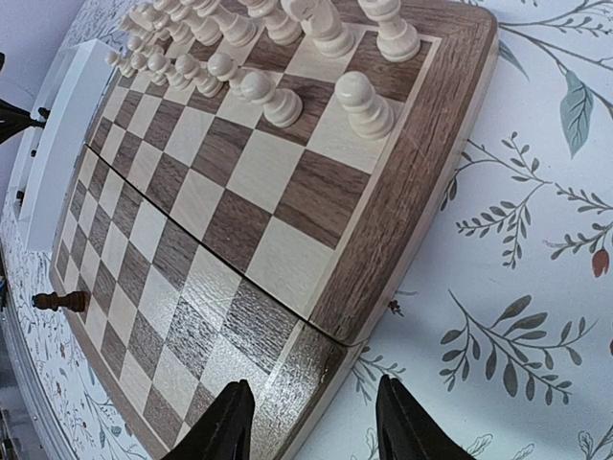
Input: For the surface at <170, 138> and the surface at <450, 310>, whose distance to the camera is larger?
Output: surface at <170, 138>
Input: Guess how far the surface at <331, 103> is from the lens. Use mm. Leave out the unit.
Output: 124
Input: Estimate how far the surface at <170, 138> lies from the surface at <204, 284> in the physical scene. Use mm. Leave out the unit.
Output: 89
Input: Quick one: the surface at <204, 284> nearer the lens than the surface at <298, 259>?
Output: no
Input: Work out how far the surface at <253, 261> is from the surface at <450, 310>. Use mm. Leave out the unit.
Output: 80
